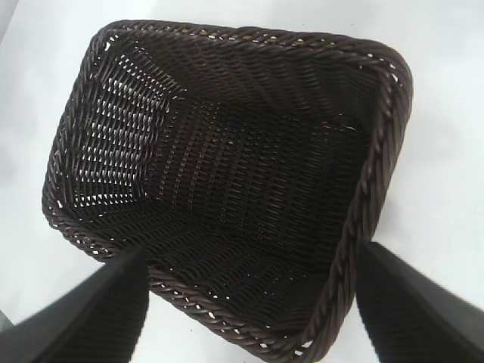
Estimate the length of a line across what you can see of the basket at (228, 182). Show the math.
Physical span ~ 19.5 cm
Opposite edges: (175, 307), (264, 29)
Span in pixels = sqrt((264 - 175)**2 + (307 - 29)**2) = 292 px
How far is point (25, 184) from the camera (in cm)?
52.4
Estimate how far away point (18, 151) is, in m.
0.550
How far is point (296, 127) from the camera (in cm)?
35.9
